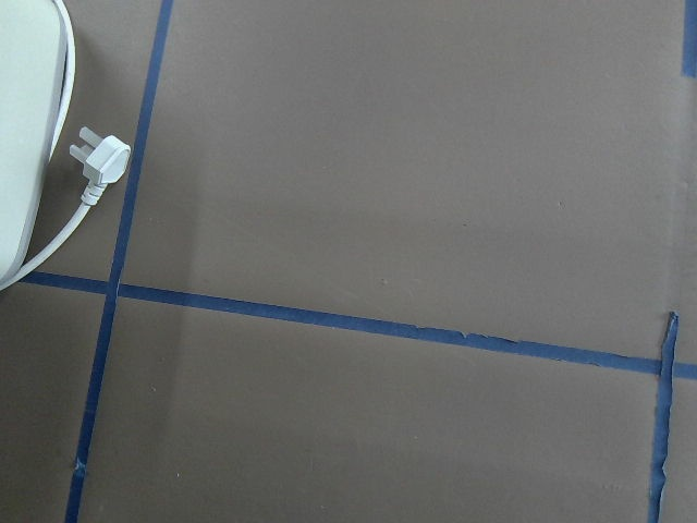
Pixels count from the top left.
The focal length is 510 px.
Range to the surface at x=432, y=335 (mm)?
358 millimetres

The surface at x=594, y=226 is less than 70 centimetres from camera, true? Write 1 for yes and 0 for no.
1

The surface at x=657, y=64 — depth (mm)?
363 millimetres

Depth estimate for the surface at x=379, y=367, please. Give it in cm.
36.0 centimetres

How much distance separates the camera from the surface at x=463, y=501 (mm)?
342 millimetres

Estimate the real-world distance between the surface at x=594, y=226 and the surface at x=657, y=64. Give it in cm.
12.8 centimetres

